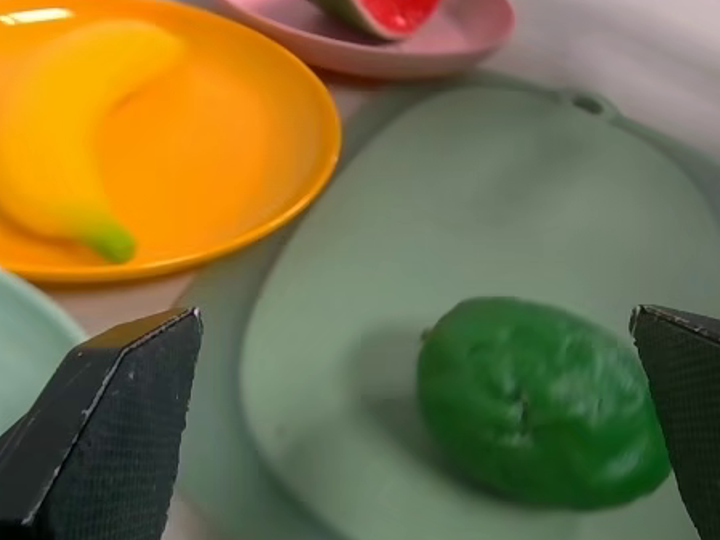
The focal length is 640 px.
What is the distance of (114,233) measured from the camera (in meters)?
0.199

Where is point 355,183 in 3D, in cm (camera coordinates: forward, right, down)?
(26.6, -0.2, -3.6)

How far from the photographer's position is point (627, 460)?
151 mm

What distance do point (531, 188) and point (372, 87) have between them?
0.330 feet

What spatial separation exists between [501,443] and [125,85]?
0.211m

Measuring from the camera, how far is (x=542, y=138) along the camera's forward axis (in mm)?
326

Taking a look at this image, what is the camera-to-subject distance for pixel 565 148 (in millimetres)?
324

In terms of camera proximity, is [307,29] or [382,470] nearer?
[382,470]

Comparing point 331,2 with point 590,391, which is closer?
point 590,391

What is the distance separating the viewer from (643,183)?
0.316 m

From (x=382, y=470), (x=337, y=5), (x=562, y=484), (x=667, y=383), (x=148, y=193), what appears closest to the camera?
(x=667, y=383)

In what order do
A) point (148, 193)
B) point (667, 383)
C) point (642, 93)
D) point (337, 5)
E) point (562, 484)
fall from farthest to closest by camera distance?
point (642, 93) → point (337, 5) → point (148, 193) → point (562, 484) → point (667, 383)

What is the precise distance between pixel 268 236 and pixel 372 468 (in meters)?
0.096

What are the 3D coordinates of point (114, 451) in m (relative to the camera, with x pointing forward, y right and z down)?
(0.070, -0.027, 0.020)

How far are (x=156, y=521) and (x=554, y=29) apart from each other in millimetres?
441

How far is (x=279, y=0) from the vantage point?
0.367 meters

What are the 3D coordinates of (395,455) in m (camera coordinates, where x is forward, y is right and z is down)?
(0.181, 0.010, 0.053)

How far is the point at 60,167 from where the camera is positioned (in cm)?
21.0

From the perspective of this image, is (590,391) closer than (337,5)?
Yes

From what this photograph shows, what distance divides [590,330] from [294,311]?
94 millimetres

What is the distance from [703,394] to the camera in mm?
83

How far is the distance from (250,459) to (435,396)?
0.176ft

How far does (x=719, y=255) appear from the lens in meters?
0.285
